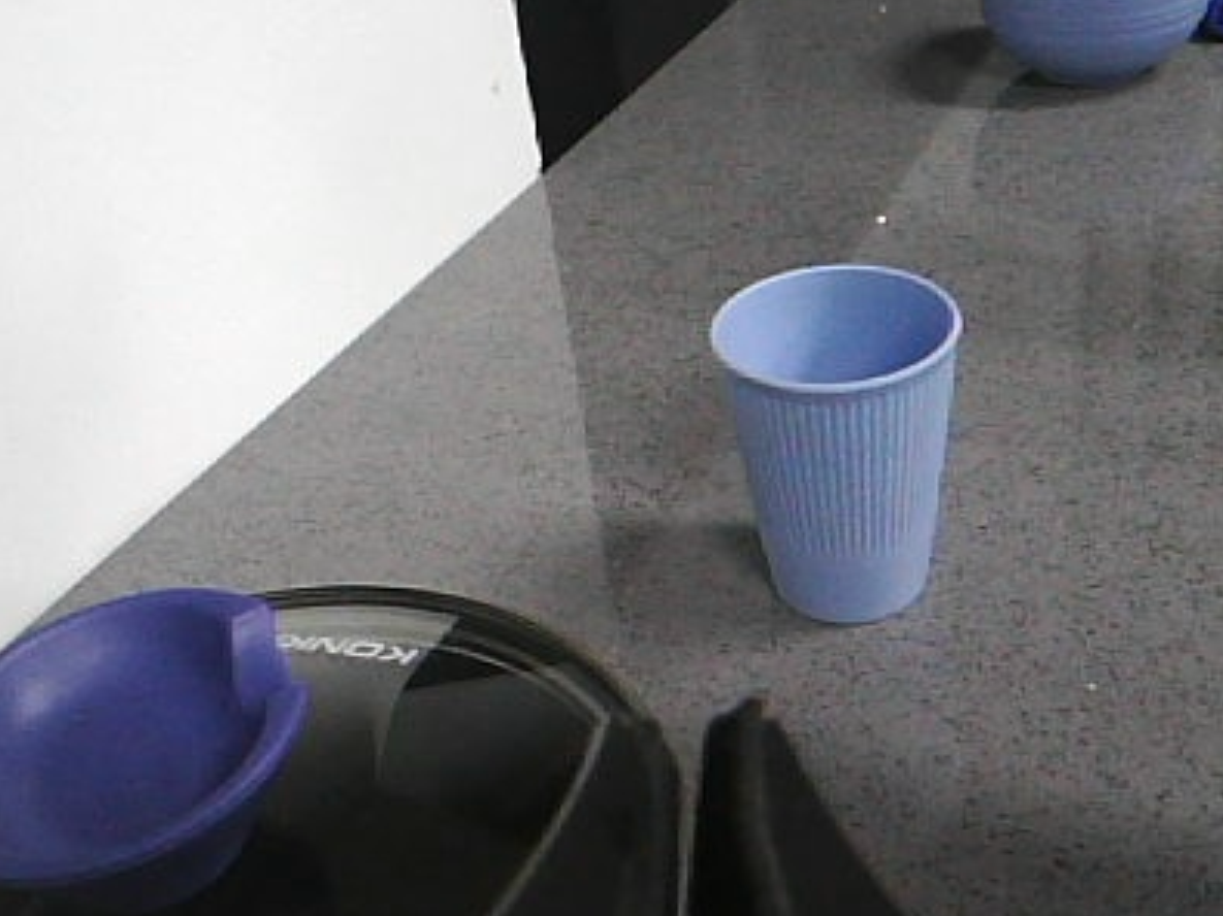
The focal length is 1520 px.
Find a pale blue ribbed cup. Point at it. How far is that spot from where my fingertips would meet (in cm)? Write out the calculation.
Where the fingertips would meet: pixel (684, 830), depth ≈ 11.6 cm
Pale blue ribbed cup: pixel (834, 351), depth ≈ 54.3 cm
Forward = object depth − fingertip depth = 54.3 − 11.6 = 42.7 cm
Right of the fingertips ≈ 5.2 cm
Down from the fingertips ≈ -4.9 cm
Total distance = √(forward² + right² + down²) = √(42.7² + 5.2² + (-4.9)²) = 43.3 cm
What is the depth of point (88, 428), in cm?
59.0
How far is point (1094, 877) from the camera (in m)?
0.435
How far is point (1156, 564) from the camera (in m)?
0.547
